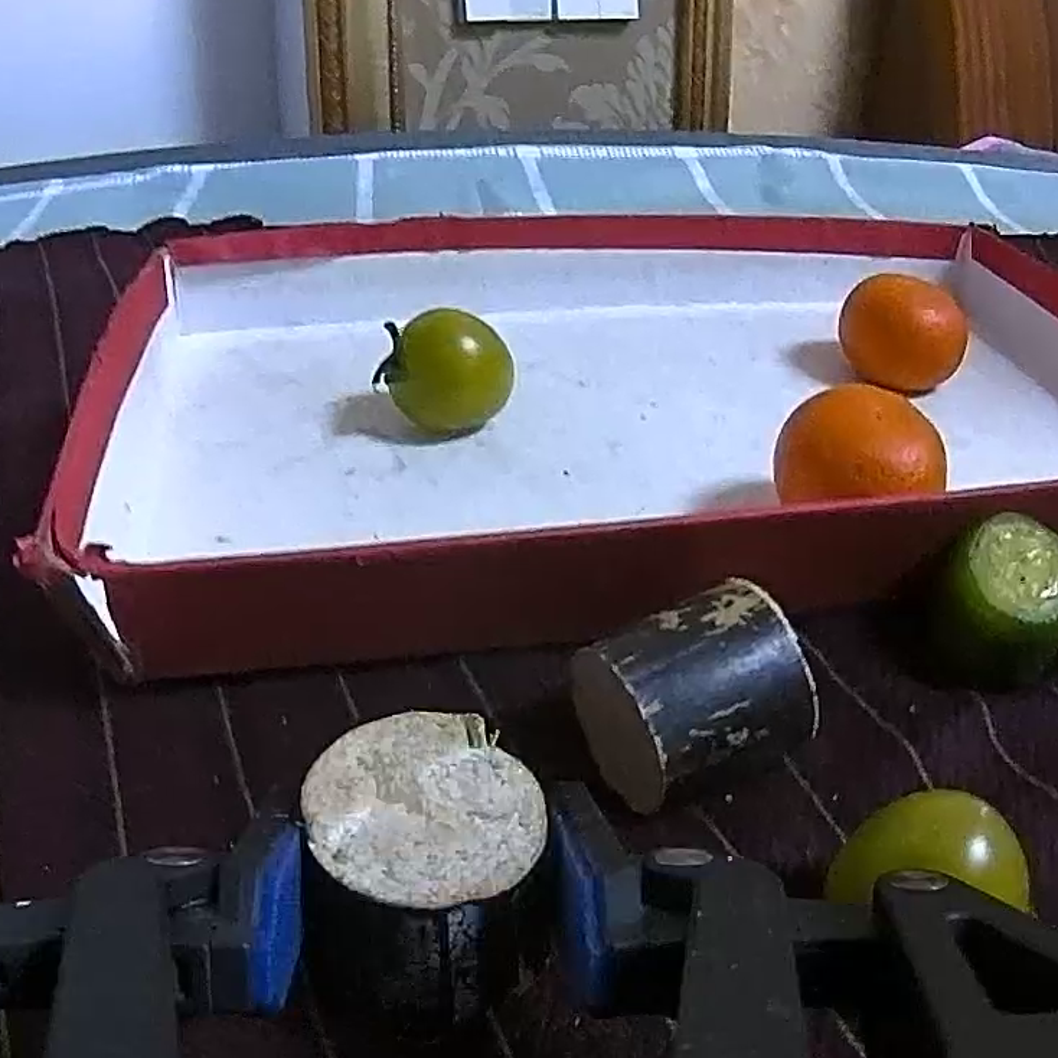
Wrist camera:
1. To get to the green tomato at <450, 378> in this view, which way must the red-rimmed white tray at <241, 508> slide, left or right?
right
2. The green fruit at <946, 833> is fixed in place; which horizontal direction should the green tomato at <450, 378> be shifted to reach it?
right
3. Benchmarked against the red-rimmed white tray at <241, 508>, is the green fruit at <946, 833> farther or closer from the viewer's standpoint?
closer
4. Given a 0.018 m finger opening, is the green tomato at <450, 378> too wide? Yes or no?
Yes
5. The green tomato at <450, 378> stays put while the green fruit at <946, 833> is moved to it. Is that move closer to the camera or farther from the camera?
farther
